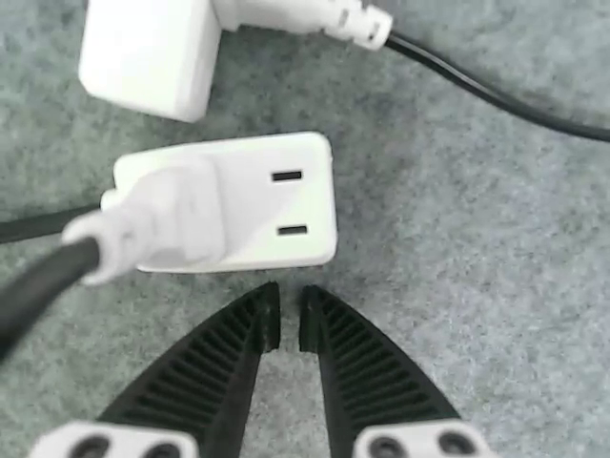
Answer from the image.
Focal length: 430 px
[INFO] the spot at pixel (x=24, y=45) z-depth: 10.8 cm
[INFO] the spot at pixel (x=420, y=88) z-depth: 11.3 cm
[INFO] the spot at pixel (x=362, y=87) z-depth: 11.2 cm
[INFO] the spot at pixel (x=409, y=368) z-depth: 9.3 cm
